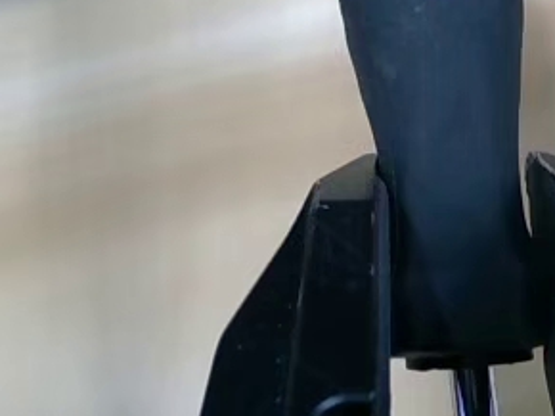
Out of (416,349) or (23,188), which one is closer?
(416,349)

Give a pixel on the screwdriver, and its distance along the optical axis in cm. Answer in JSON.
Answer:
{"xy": [433, 46], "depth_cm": 8.9}

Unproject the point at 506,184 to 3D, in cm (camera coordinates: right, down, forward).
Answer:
(2.7, -0.3, 8.8)

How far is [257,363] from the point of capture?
0.225 ft

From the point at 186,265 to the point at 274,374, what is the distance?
0.147 m

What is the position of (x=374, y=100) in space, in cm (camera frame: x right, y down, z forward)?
(1.2, -1.3, 9.4)

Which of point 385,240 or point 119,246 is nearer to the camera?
point 385,240

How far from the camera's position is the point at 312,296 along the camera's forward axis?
0.072m

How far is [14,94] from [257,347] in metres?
0.210

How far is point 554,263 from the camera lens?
83mm

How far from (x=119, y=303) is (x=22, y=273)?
3.3cm

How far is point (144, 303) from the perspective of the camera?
0.210 m

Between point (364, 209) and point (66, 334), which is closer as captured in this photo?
point (364, 209)

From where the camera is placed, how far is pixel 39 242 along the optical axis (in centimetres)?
22.8

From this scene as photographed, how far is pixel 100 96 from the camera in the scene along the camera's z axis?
247mm

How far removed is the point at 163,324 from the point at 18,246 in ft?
0.176

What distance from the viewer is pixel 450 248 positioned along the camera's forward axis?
0.286 ft

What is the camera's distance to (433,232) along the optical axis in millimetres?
88
